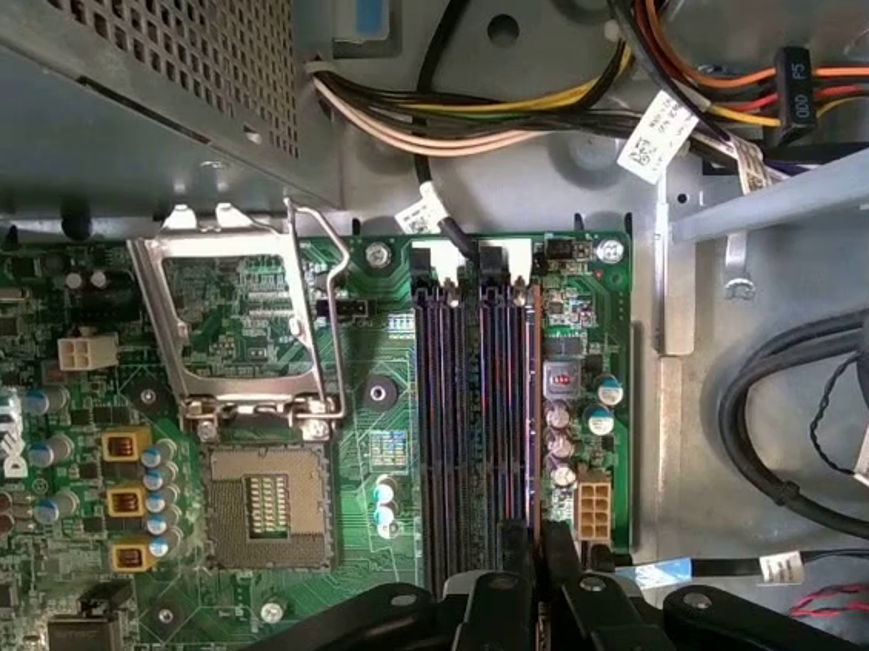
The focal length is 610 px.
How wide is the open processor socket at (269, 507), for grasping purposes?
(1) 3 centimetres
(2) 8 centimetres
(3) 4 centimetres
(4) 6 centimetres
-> (3) 4 centimetres
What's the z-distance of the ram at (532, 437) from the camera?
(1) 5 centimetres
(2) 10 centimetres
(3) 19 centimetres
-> (3) 19 centimetres
